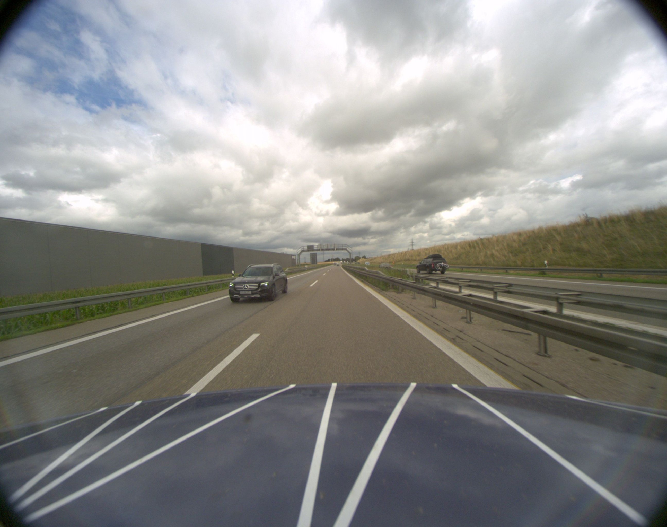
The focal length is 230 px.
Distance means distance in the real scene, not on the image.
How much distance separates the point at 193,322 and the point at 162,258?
87802 mm

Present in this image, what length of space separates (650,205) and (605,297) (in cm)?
2467

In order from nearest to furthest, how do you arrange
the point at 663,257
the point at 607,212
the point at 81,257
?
the point at 663,257 → the point at 607,212 → the point at 81,257

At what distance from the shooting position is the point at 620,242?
68.8ft

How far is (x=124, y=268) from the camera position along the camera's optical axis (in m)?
63.8

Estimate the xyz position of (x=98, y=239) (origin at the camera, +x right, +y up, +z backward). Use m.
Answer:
(-57.58, 6.34, -57.12)

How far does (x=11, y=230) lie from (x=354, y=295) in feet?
220

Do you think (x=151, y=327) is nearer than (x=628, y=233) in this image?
Yes

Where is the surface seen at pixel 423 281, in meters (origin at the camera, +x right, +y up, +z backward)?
(4.85, -0.83, -12.86)

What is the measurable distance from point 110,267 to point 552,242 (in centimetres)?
8947

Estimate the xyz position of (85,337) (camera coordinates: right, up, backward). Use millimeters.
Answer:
(-6435, -1852, -6051)

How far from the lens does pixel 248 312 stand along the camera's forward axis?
8.62 m

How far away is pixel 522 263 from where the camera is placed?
28.6 m

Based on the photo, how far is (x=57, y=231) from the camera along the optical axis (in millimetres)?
49126

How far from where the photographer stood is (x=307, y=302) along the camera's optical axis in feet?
34.2

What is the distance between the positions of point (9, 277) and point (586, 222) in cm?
8887

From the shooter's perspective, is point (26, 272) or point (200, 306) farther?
point (26, 272)

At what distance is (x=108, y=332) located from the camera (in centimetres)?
651

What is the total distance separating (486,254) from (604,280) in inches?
1021

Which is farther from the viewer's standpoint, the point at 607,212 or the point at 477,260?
the point at 477,260

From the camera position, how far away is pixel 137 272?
6778 centimetres

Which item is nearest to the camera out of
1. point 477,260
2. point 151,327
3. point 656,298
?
point 151,327

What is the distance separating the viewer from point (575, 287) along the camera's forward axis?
38.6ft
